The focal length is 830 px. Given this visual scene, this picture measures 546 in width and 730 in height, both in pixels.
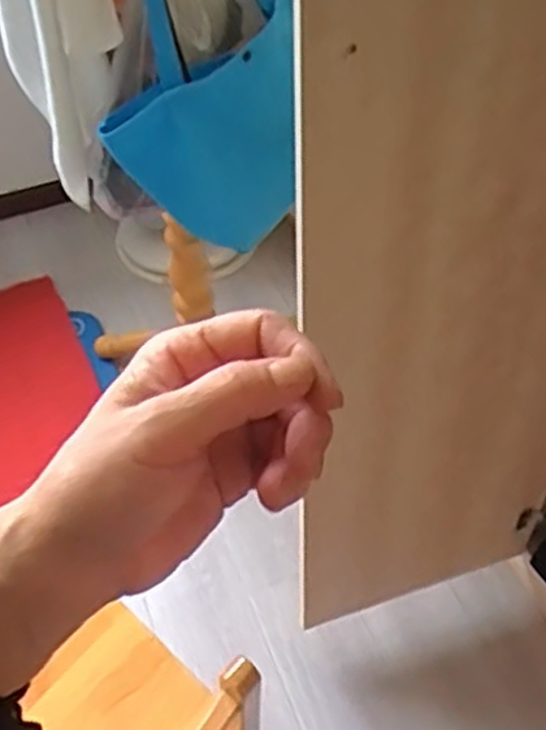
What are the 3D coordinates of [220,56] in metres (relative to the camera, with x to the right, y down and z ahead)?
(-0.064, -0.376, 0.992)

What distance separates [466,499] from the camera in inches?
46.84

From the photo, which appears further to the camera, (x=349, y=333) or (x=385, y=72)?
(x=349, y=333)

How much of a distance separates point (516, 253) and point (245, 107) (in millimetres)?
386

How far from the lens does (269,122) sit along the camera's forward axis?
101.9 centimetres

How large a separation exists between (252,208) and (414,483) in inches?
16.62

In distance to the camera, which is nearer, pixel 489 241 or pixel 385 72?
pixel 385 72

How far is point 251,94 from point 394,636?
876 mm

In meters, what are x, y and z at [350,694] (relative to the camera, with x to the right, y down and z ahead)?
(0.121, 0.510, 1.343)

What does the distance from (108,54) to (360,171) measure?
48.6cm

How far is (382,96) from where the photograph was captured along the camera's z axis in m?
0.618

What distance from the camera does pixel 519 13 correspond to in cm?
59.5

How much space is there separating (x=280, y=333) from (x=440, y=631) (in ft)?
3.800

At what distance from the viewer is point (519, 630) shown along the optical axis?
4.386 feet

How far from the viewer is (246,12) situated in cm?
102.2

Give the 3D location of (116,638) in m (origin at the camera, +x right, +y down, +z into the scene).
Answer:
(-0.202, 0.350, 1.108)

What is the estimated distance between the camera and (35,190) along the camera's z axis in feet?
6.011

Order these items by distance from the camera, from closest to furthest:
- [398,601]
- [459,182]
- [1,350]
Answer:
1. [459,182]
2. [398,601]
3. [1,350]

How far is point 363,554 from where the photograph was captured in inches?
47.96

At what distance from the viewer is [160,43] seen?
0.968m

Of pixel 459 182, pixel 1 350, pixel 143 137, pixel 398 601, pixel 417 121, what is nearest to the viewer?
pixel 417 121

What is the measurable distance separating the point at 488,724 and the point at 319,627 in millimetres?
288
